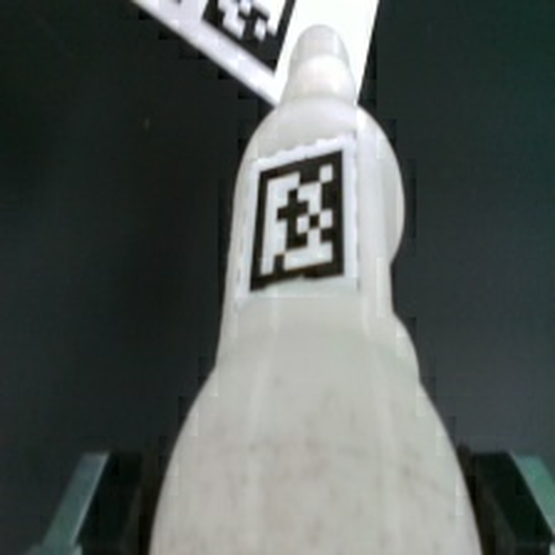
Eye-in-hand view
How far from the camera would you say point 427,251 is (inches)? 8.6
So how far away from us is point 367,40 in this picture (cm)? 24.7
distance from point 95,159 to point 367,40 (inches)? 6.5
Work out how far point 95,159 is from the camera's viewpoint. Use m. 0.197
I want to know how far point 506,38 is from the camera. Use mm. 272
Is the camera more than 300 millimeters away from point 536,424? No.
